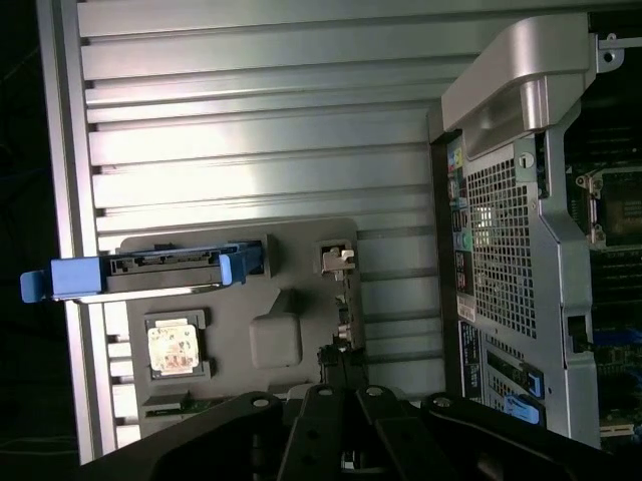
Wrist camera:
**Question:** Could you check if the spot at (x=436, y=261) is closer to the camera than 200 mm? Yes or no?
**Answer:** no

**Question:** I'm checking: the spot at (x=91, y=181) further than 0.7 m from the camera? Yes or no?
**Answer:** no

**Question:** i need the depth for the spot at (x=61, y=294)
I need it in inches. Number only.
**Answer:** 8.3

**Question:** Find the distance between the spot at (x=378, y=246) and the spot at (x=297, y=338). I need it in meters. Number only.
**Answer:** 0.168

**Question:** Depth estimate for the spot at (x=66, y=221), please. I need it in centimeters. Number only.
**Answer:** 36.7

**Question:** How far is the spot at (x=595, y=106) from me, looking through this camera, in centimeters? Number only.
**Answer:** 34.8

